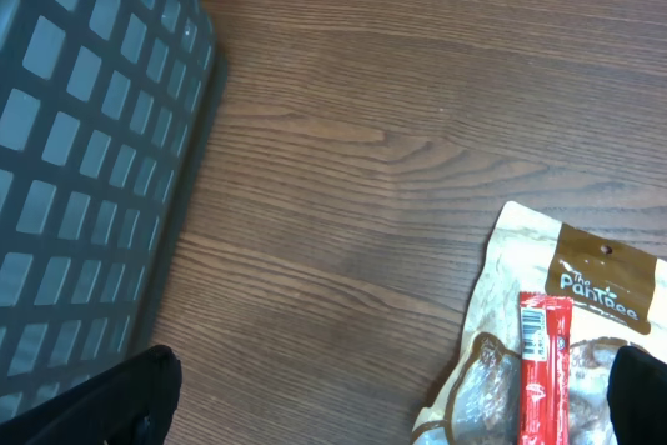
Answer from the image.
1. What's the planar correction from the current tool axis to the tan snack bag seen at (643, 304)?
Right 171mm, down 94mm.
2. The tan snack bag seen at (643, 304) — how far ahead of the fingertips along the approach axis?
About 149mm.
